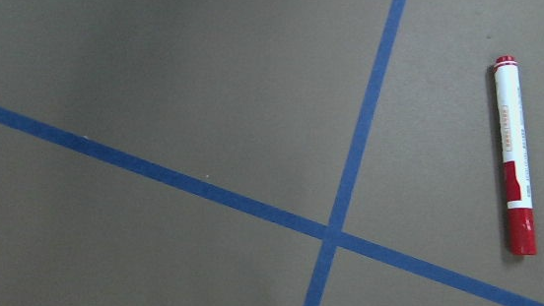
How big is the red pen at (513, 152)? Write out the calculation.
Real span ≈ 13.9 cm
Edges: (505, 55), (523, 254)
Apparent span = √((523 - 505)² + (254 - 55)²) = 200 px
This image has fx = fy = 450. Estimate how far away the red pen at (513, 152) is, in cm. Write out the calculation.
Distance = focal length × real span / apparent span = 450 × 13.9 / 200 = 31.3 cm
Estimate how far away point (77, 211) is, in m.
0.283
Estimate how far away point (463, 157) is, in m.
0.310
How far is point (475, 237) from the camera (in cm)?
29.9
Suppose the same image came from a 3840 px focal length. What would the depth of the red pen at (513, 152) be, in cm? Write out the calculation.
Distance = focal length × real span / apparent span = 3840 × 13.9 / 200 = 266.9 cm
